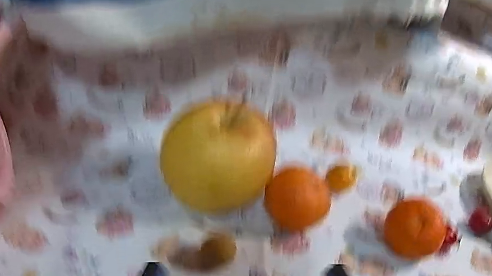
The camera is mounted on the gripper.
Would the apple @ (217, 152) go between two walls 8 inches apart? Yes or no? Yes
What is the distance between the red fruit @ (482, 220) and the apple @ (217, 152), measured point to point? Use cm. 25.4
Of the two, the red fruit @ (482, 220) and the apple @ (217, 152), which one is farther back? red fruit
